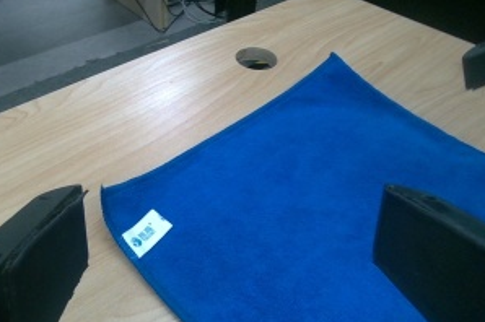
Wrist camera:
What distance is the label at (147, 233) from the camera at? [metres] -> The label at (147, 233) sits about 0.252 m away.
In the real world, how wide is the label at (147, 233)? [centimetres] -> Roughly 1.9 cm.
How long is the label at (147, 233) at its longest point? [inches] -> Roughly 1.3 in at its longest.
